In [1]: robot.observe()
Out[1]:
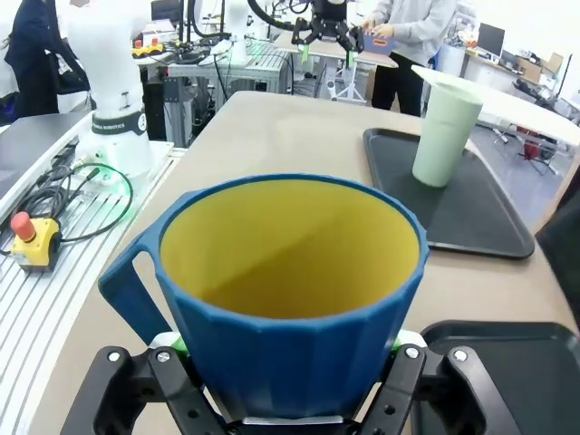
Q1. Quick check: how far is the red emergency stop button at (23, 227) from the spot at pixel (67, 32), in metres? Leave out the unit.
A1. 0.344

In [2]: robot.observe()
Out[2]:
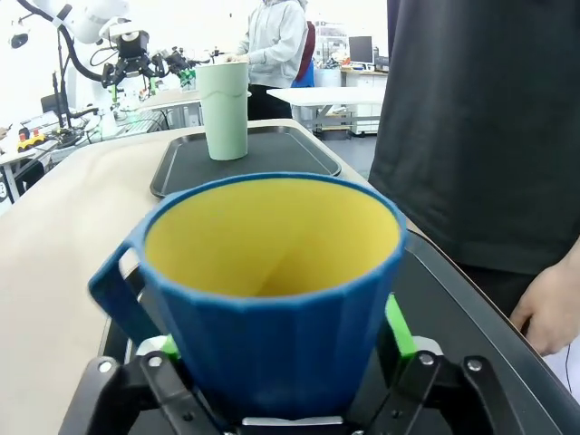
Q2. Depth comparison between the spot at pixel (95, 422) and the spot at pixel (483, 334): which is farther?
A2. spot at pixel (483, 334)

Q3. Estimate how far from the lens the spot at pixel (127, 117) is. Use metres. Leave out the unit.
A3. 1.975

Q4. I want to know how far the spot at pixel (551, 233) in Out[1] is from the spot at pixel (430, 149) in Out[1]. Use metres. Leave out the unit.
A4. 0.260

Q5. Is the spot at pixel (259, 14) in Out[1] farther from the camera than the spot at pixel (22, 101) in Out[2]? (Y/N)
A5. N

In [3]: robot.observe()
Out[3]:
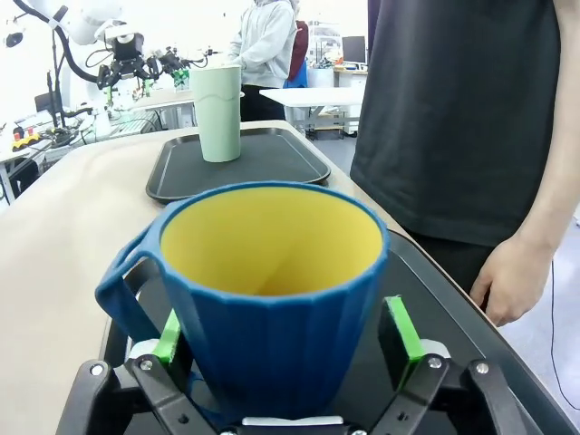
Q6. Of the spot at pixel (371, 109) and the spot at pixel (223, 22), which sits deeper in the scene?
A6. spot at pixel (223, 22)

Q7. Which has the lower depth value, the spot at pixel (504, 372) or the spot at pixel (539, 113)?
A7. spot at pixel (504, 372)

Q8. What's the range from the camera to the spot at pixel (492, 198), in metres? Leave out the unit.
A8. 0.298

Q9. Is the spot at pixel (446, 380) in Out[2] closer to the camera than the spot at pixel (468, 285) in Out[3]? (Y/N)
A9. Y

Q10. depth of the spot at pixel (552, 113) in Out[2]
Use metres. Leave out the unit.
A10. 0.213

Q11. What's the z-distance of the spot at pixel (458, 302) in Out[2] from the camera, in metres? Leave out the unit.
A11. 0.224

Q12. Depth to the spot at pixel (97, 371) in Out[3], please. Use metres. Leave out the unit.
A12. 0.081

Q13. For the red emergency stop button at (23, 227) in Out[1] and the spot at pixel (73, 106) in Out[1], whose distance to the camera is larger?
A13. spot at pixel (73, 106) in Out[1]

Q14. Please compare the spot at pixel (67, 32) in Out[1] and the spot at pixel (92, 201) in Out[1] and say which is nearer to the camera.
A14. spot at pixel (67, 32) in Out[1]

